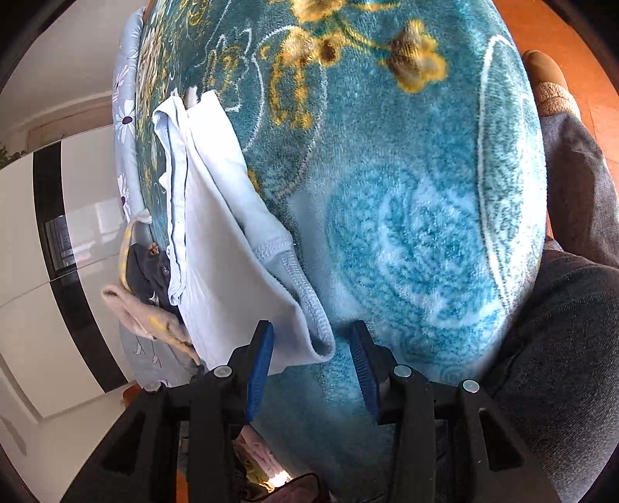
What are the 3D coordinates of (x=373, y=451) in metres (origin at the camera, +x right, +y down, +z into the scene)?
(0.054, 0.155, 0.147)

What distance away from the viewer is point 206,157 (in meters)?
0.141

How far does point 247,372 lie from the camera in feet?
0.254

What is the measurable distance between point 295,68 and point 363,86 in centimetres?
4.2

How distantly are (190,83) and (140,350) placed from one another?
47.72 inches

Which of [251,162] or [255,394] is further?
[251,162]

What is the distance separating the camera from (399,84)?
0.203 feet

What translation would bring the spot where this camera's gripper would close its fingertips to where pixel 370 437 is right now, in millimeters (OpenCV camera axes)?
(47, 95, 14)

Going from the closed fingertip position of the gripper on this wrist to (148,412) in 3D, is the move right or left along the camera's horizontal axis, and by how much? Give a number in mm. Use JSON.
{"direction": "left", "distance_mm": 52}

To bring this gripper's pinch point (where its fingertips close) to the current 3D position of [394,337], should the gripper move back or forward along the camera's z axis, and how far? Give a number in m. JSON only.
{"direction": "back", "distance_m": 0.025}

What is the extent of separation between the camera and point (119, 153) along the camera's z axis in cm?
53.4

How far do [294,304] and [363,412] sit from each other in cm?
9.4

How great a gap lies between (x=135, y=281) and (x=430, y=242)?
579 mm

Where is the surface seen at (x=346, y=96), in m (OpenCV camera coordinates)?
(0.015, -0.070, 0.079)

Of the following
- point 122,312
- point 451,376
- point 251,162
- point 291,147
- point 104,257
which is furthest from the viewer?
point 104,257

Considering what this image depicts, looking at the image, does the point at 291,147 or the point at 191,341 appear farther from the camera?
the point at 191,341

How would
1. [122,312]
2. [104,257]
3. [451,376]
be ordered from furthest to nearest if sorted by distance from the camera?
[104,257], [122,312], [451,376]

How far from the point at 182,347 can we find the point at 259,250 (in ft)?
1.770

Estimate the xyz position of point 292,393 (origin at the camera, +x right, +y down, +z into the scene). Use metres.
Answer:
(-0.016, 0.122, 0.204)

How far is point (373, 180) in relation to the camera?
0.280 ft

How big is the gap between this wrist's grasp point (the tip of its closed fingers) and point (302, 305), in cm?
1.8

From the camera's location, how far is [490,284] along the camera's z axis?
2.56 inches

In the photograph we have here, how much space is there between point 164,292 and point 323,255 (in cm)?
46.4

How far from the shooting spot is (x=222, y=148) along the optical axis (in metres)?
0.138

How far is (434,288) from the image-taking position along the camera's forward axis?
82mm

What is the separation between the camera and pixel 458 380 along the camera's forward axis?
8.4 centimetres

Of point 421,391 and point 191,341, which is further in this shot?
point 191,341
